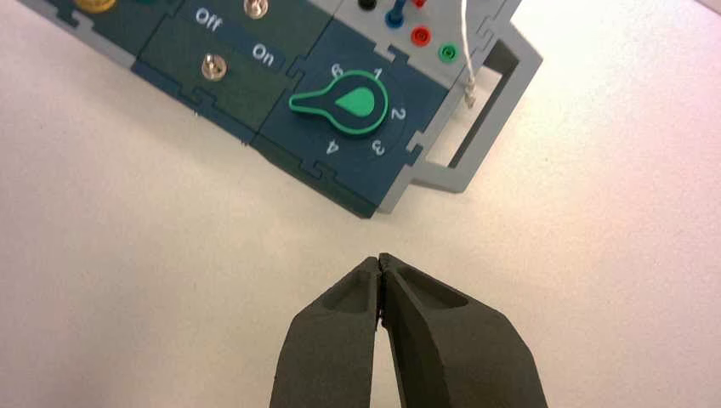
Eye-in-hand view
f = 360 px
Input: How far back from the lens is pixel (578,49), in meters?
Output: Approximately 0.332 meters.
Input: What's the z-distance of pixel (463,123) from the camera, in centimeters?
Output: 32.5 centimeters or so.
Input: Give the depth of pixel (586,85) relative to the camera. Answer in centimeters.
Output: Its depth is about 33.3 centimeters.
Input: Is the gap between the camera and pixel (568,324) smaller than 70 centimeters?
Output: Yes.
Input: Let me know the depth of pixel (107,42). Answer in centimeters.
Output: 24.4 centimeters, roughly.
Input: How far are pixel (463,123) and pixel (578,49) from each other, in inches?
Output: The distance is about 5.1 inches.
